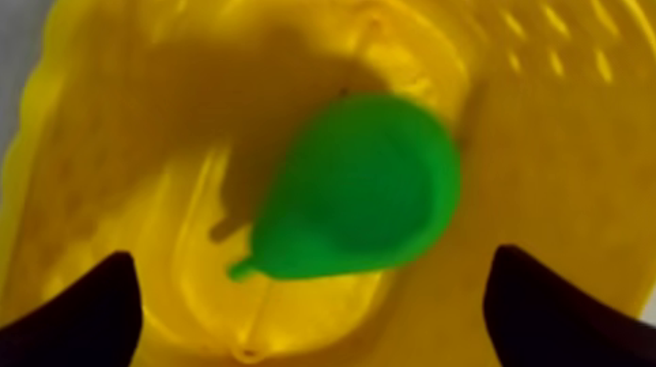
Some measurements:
Prompt: The pear at (362, 185) closer than the spot at (462, 242)?
Response: yep

Prompt: The spot at (138, 193) closer than the spot at (291, 301)?
Response: yep

Prompt: 58 cm: is the spot at (413, 322) farther than that from the camera?
Response: nope

Prompt: Guess how far the spot at (214, 219) is from the lens. [cm] A rough figure will do. Just the number.
Response: 23

Prompt: The pear at (362, 185) is how far from the spot at (245, 171), in cm? A rough figure will do. Just the number.
Response: 5

Prompt: Camera distance of the spot at (245, 171), in cm? A rough figure will do. Just the number.
Response: 23

